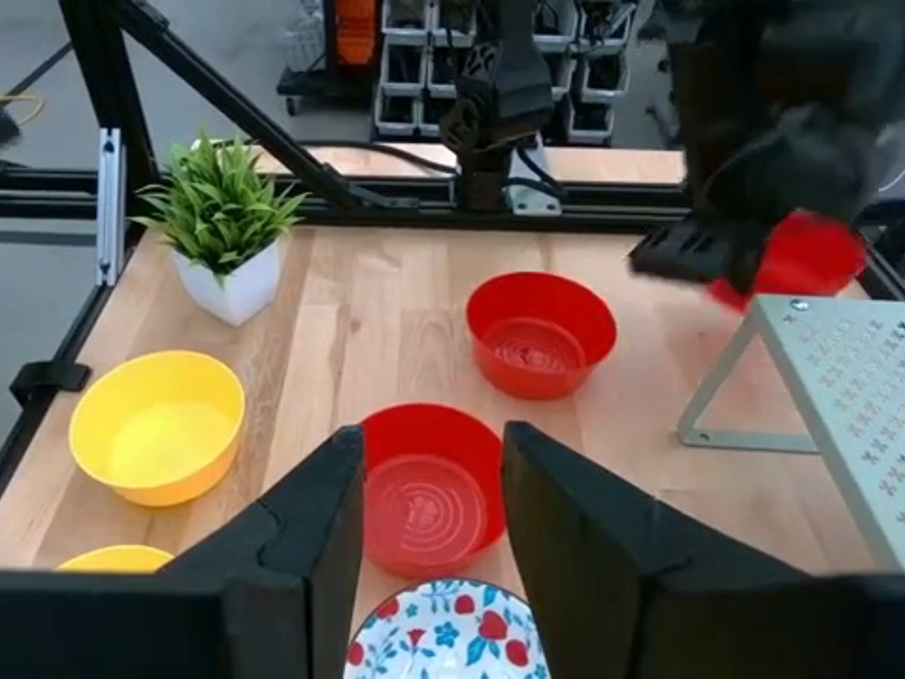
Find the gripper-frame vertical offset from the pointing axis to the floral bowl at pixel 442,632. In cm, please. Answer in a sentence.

The TCP, moving up or down in the tool frame to center on the floral bowl at pixel 442,632, needs to go 21.3 cm down.

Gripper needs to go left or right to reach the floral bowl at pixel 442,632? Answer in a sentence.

The side of the gripper that the floral bowl at pixel 442,632 is on is the right.

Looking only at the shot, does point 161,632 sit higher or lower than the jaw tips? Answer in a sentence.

Point 161,632 is lower in the shot.

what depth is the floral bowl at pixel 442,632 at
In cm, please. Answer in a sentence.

Looking through the camera, the floral bowl at pixel 442,632 is about 33.8 cm away.

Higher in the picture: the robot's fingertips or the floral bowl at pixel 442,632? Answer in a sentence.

The robot's fingertips are higher in the picture.

